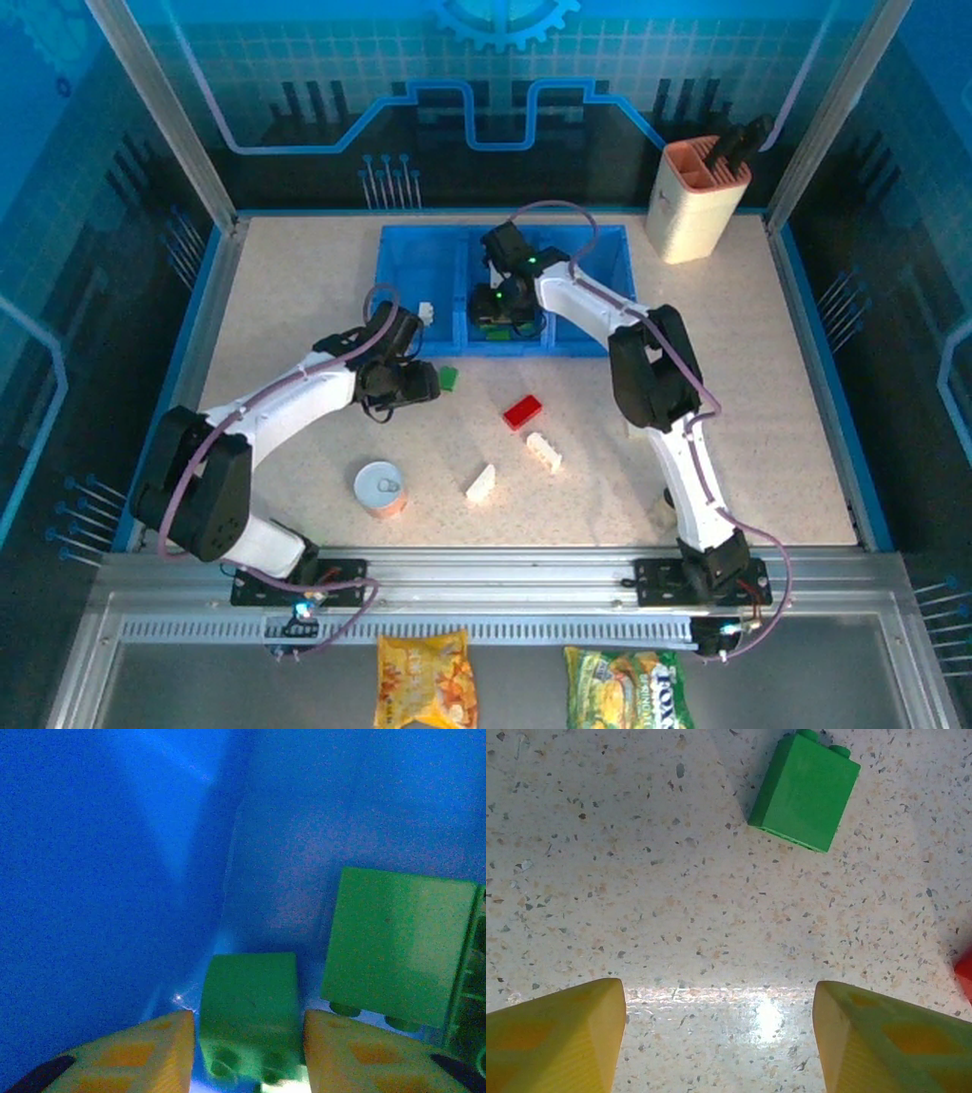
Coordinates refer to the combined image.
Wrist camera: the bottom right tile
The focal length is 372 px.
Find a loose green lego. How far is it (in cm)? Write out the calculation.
Location: (804, 791)
Edge pixels: (786, 839), (823, 745)
Size in pixels = √((823 - 786)² + (839 - 745)²) = 101 px
True size ≈ 3.9 cm
Depth = focal length × true size / size in pixels = 372 × 3.9 / 101 = 14.4 cm
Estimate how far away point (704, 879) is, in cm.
15.5
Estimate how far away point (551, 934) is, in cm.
14.3
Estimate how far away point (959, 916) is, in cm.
19.0
